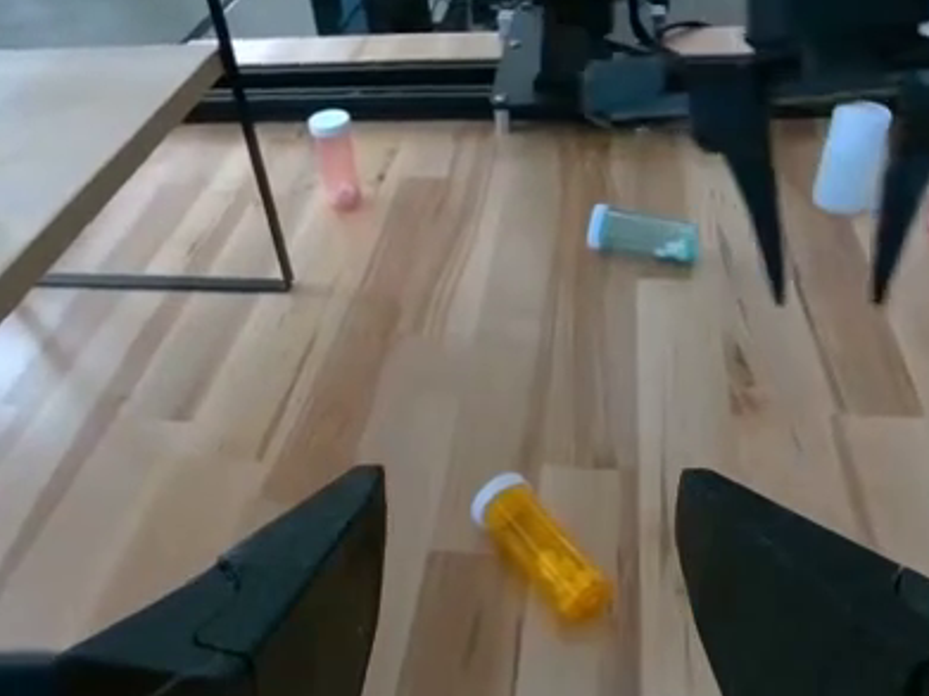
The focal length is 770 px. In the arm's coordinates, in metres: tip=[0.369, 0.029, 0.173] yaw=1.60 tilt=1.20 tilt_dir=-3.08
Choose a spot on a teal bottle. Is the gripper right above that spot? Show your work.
Teal bottle: at (642, 233)
Spot straight below the gripper: below the image
Error right in the image: about 0.073 m
Error up in the image: about 0.321 m
Image right, in the arm's axes = (cos(yaw), sin(yaw)) = (cos(1.60), sin(1.60)) = (-0.029, 1.000)
Image up, in the arm's axes = (-sin(yaw), cos(yaw)) = (-1.000, -0.029)
Move = error right * image right + error up * image up = 0.073 * (-0.029, 1.000) + 0.321 * (-1.000, -0.029) = (-0.323, 0.064) m
New position = tip + move = (0.369, 0.029) + (-0.323, 0.064) = (0.046, 0.093) m
Distance to move = sqrt((-0.323)^2 + 0.064^2) = 0.329 m
Lined up (within 0.02 m)? 0.329 >= 0.02, so no
